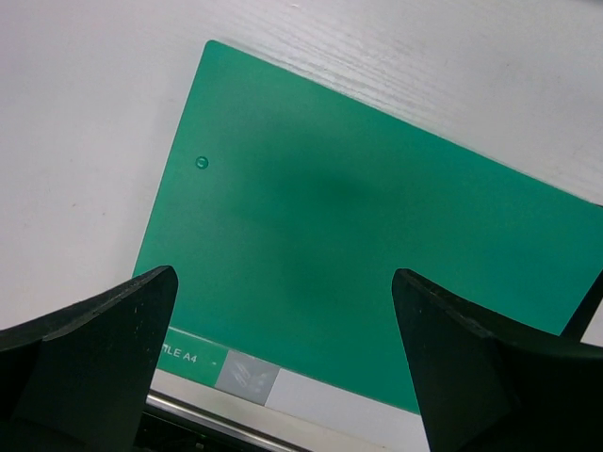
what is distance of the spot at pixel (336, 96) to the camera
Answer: 23.5 cm
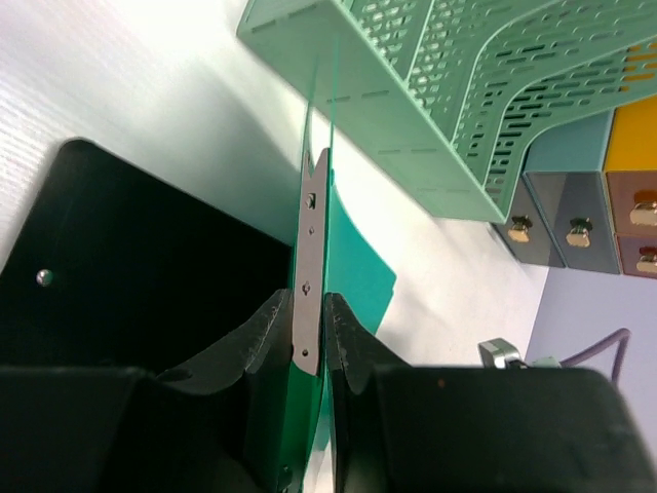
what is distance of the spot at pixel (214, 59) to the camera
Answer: 25.9 cm
